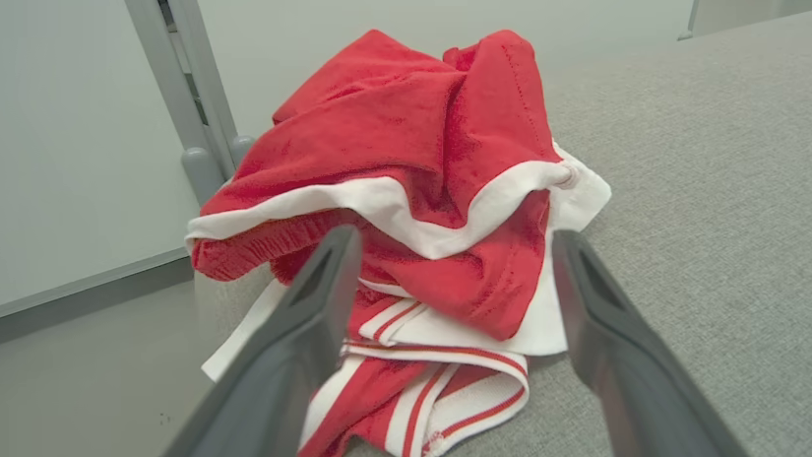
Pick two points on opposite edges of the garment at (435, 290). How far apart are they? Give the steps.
True size ≈ 18.4 cm
Edges: (315, 73), (506, 419)
Apparent size = √((506 − 315)² + (419 − 73)²) = 395 px
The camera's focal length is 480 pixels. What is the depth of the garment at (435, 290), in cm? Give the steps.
Depth = focal length × true size ÷ apparent size = 480 × 18.4 ÷ 395 = 22.4 cm
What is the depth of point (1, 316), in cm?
75.6
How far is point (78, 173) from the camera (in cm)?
64.9
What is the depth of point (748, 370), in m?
0.211
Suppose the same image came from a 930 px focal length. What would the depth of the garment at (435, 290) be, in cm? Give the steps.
Depth = focal length × true size ÷ apparent size = 930 × 18.4 ÷ 395 = 43.3 cm
